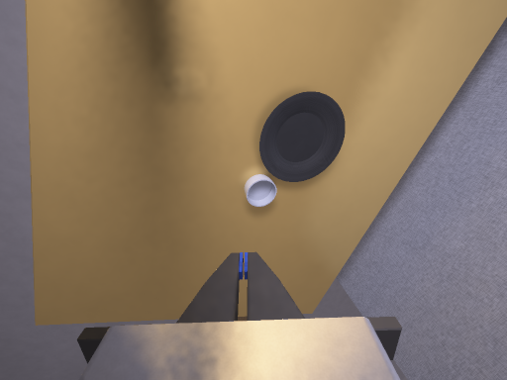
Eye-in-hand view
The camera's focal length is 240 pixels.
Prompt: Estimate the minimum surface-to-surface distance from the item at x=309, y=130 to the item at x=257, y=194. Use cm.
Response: approximately 0.9 cm

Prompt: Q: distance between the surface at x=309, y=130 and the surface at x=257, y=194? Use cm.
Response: approximately 15.0 cm

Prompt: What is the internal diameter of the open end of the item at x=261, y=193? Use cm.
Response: approximately 5.4 cm

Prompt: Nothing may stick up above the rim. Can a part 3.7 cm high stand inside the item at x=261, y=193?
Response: no

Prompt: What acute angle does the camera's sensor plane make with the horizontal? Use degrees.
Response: approximately 34 degrees

